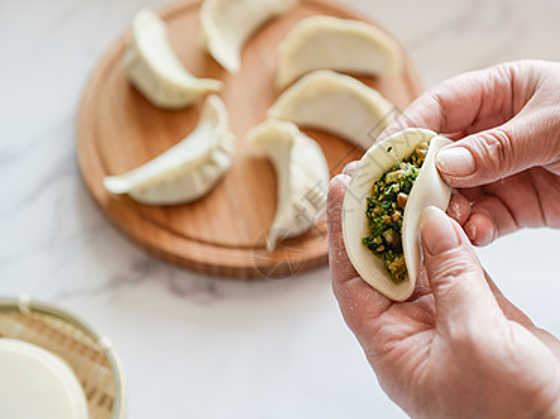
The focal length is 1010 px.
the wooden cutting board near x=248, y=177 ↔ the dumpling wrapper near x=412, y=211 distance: 19.3 centimeters.
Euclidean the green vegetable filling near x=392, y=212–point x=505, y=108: 11.3 centimeters.
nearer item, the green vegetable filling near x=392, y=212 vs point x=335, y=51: The green vegetable filling near x=392, y=212.
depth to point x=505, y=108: 57.6 centimeters.
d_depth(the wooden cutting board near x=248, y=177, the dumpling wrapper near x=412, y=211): 16.7 centimeters.
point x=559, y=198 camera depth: 60.5 centimeters.
